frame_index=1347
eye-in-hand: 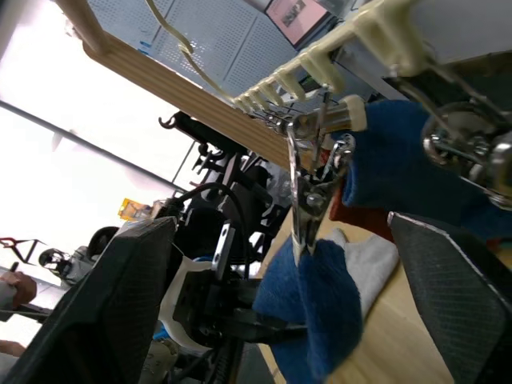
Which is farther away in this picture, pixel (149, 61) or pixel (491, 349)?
Pixel (149, 61).
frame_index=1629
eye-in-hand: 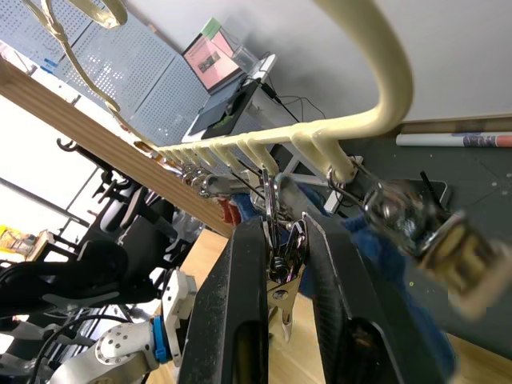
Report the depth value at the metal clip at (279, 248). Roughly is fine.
9 cm.
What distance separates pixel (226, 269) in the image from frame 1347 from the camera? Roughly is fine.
22 cm.
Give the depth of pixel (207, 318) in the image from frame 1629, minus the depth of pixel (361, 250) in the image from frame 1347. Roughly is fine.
-35 cm.
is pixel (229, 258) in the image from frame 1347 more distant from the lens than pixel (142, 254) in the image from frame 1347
Yep.
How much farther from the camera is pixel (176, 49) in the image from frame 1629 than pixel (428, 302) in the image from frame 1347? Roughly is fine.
152 cm.
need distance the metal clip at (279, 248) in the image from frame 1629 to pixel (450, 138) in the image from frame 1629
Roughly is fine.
119 cm.
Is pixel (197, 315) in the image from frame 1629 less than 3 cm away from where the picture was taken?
Nope.
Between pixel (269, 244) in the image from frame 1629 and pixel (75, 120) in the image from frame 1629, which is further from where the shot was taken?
Pixel (75, 120) in the image from frame 1629.
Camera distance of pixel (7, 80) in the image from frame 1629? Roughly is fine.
41 cm.
